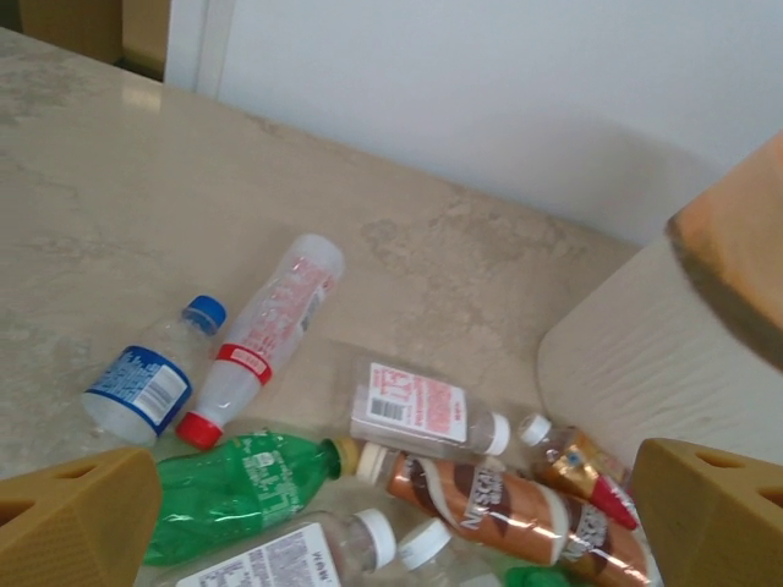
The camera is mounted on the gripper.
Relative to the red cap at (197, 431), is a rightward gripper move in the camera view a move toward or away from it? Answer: away from
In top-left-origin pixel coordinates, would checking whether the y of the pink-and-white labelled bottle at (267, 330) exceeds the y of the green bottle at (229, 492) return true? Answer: no
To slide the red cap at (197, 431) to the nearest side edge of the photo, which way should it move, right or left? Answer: left
